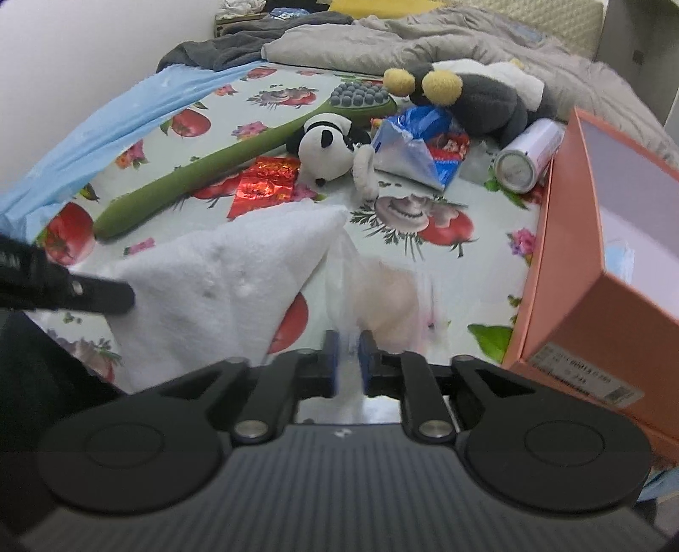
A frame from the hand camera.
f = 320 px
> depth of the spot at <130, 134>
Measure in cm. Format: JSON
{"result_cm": 41.4}
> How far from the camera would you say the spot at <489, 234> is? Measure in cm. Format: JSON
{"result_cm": 29.1}
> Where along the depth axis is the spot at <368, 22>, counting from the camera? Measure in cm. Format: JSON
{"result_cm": 75.8}
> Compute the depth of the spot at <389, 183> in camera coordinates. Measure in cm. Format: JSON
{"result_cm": 33.7}
